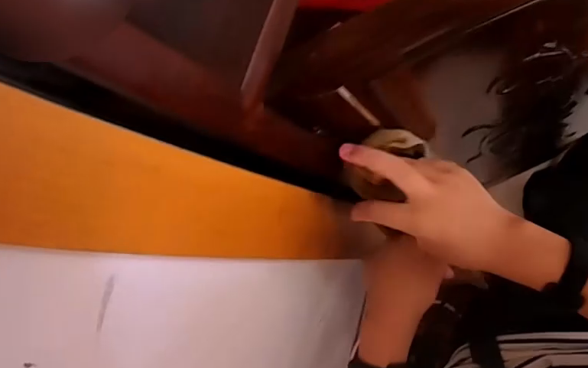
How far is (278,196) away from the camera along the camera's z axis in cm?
38.5

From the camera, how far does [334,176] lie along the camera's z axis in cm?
44.6

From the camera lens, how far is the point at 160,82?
0.796 feet

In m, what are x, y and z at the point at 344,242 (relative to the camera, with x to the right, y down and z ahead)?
(0.053, 0.062, 0.502)

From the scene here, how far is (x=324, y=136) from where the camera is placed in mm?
415

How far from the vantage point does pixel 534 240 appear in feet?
1.111

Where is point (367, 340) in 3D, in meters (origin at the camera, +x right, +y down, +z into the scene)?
(0.064, 0.149, 0.432)

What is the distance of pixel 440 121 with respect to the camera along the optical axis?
0.561 m

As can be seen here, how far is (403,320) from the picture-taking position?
41.4 cm

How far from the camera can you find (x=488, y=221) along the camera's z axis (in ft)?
1.157

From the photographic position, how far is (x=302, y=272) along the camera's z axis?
1.483 feet

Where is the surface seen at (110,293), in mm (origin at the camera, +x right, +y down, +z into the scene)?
(-111, 60, 255)
